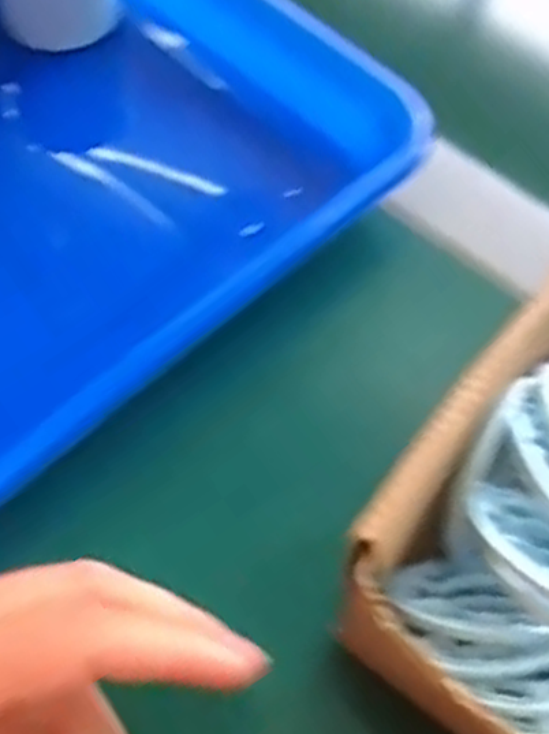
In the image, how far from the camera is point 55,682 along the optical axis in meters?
0.237

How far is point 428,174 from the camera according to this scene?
38.4 cm

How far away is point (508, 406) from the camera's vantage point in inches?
11.65

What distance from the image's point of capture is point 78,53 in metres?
0.451

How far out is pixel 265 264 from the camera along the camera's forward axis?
1.170 ft

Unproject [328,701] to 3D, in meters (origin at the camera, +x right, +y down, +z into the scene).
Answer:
(0.017, 0.107, 0.329)

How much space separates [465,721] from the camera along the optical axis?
0.815 feet

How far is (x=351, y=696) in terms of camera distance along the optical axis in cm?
32.9

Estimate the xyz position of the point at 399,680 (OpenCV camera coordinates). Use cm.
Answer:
(3.0, 7.6, 25.4)

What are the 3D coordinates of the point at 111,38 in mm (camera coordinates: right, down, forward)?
(-70, -138, 452)

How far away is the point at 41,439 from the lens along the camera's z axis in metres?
0.313

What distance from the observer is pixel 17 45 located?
1.438 feet
